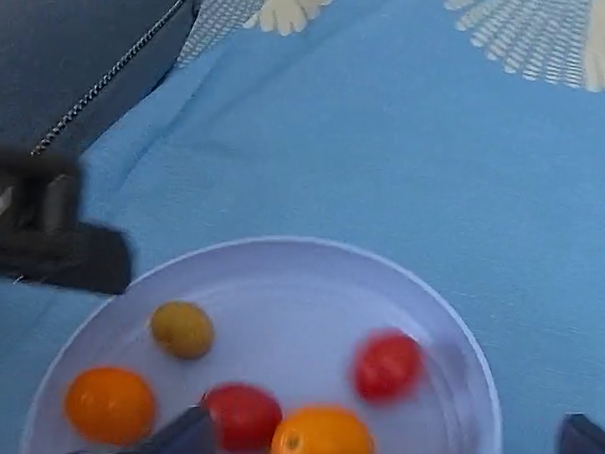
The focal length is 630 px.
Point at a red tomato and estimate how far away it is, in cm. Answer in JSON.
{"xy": [386, 365], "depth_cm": 24.8}
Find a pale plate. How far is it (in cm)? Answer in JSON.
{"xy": [469, 372], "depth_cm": 24.1}
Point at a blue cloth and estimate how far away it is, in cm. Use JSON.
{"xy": [562, 231], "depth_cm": 31.6}
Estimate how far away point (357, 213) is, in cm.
33.4
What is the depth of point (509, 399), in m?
0.257
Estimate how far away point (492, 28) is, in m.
0.413
